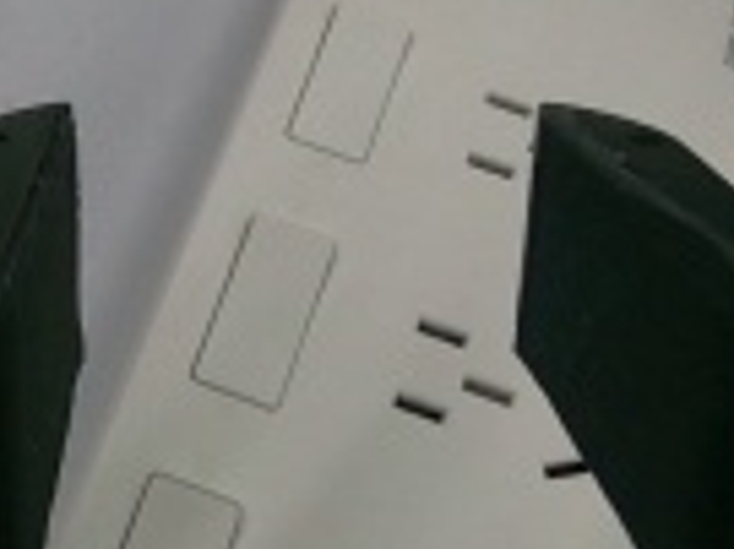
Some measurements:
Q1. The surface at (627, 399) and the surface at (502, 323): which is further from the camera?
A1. The surface at (502, 323).

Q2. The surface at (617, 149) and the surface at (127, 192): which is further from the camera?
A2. The surface at (127, 192).

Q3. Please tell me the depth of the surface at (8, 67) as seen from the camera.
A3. 8.4 inches.

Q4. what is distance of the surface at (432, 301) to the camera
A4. 7.4 inches.

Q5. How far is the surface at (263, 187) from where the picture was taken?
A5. 7.4 inches.

